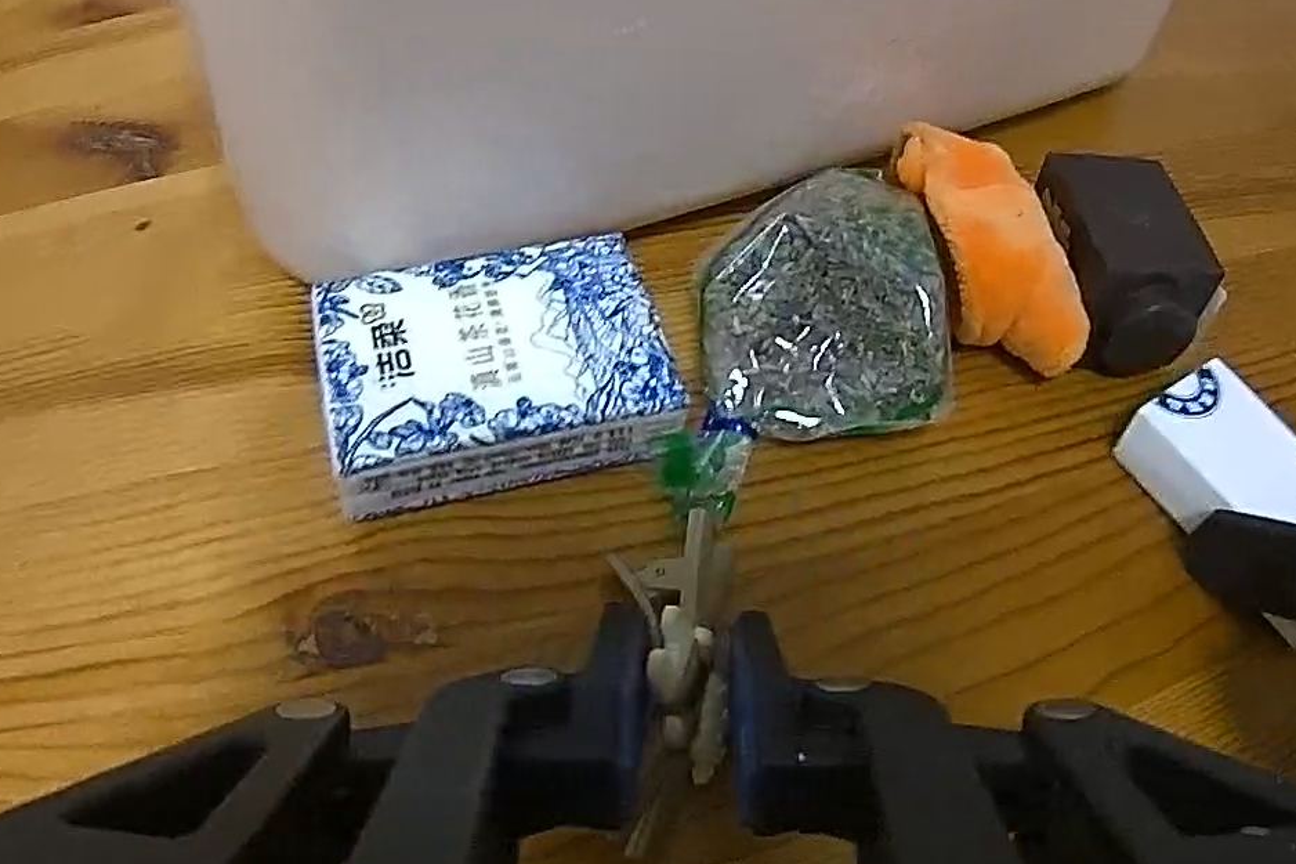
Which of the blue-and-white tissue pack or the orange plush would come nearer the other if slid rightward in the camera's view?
the blue-and-white tissue pack
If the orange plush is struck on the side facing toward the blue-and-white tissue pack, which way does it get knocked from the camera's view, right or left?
right
